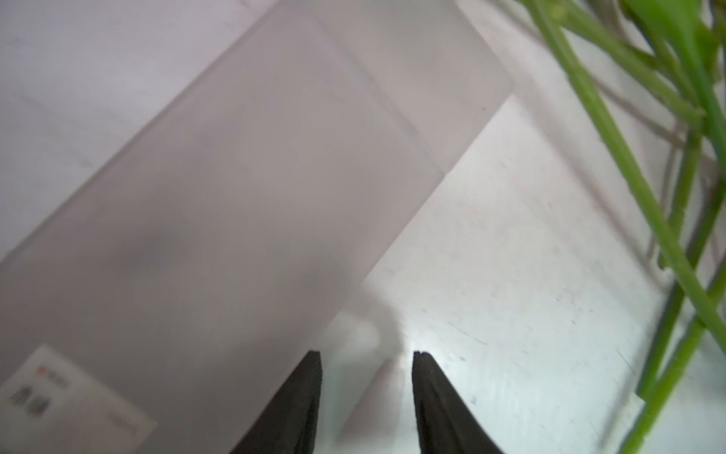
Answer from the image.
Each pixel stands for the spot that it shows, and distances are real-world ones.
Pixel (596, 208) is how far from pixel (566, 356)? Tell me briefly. Around 70 millimetres, point to point.
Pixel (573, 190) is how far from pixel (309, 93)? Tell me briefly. Around 129 millimetres, point to point.
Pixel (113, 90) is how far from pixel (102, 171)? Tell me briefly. Around 24 millimetres, point to point.
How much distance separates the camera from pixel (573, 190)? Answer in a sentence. I'd say 123 millimetres.
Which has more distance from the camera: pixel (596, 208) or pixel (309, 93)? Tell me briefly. pixel (596, 208)
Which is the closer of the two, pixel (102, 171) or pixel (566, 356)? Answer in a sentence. Pretty sure it's pixel (102, 171).
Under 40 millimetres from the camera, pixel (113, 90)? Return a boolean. false
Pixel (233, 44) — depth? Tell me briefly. About 88 millimetres from the camera.
